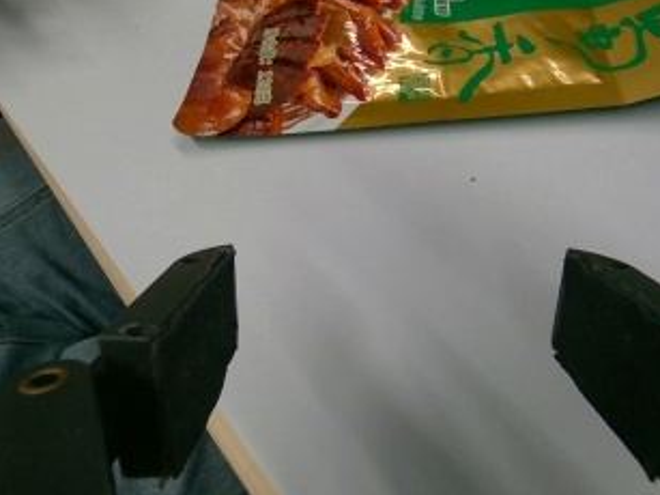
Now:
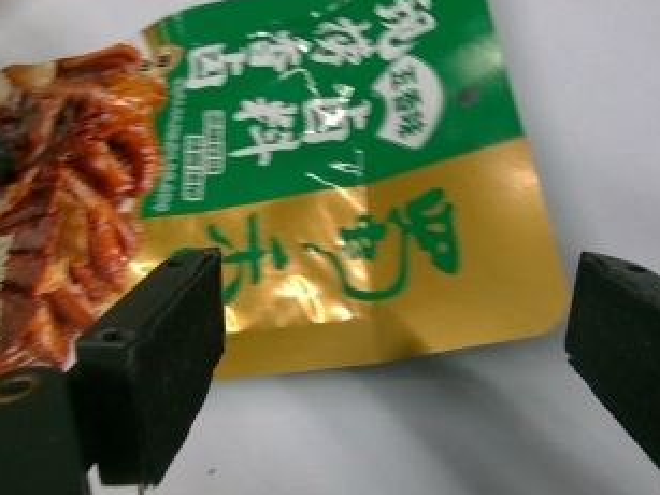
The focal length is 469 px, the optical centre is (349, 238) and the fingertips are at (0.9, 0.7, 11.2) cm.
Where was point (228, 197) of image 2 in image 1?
[474, 14]
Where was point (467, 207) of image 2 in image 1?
out of view
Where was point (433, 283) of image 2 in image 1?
out of view
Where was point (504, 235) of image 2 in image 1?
out of view
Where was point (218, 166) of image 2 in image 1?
out of view
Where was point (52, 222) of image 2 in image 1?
[319, 20]
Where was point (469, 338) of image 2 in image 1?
out of view
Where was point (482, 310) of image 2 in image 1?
out of view
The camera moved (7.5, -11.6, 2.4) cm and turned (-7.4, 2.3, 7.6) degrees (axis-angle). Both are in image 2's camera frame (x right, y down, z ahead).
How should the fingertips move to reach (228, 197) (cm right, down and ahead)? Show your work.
Match in image 1: (474, 14)
Lens distortion: small
Without the rotation = (474, 14) rotated by (7.4, -2.3, -7.6) degrees = (426, -78)
Shift in y = -78 − 197 = -275 px
Pixels from centre = -78 − 238 = -316 px
Depth = (focal length × move down − pixels from centre × move ahead) / shift = (469 × (-11.6) − (-316) × 2.4) / (-275) = (-5440.4 − (-758.4)) / (-275) = -4682 / (-275) = 17.0 cm
Right of the camera = (x − centre x) × depth / focal length = (228 − 349) × 17.0 / 469 = -4.4 cm
Down from the camera = (y − centre y) × depth / focal length = (197 − 238) × 17.0 / 469 = -1.5 cm
Offset = (right, down, depth) − fingertips = (-4.4, -1.5, 17.0) − (0.9, 0.7, 11.2) = (-5.3, -2.2, 5.8) cm
Between the fingers? no
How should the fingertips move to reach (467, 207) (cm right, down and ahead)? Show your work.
Match in image 1: out of view, so can't triangulate
Estimated depth ≈ 14.3 cm
Right of the camera = (x − centre x) × depth / focal length = (467 − 349) × 14.3 / 469 = 3.6 cm
Down from the camera = (y − centre y) × depth / focal length = (207 − 238) × 14.3 / 469 = -0.9 cm
Offset = (right, down, depth) − fingertips = (3.6, -0.9, 14.3) − (0.9, 0.7, 11.2) = (2.7, -1.6, 3.1) cm
Between the fingers? no
